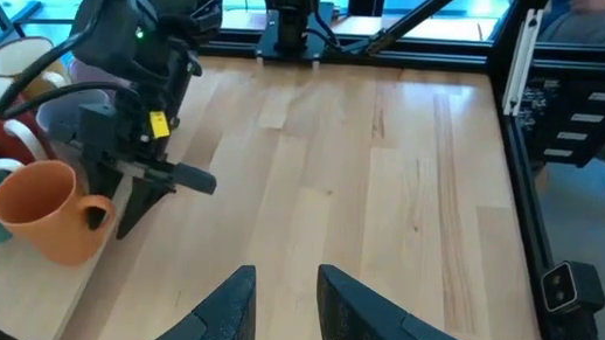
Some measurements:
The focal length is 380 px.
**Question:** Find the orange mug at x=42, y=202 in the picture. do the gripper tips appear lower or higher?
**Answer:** lower

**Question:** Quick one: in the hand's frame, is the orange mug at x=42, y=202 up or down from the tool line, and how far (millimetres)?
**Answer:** down 79 mm

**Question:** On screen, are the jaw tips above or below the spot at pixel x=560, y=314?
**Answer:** above

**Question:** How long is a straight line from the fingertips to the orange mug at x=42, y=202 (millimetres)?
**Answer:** roughly 402 mm

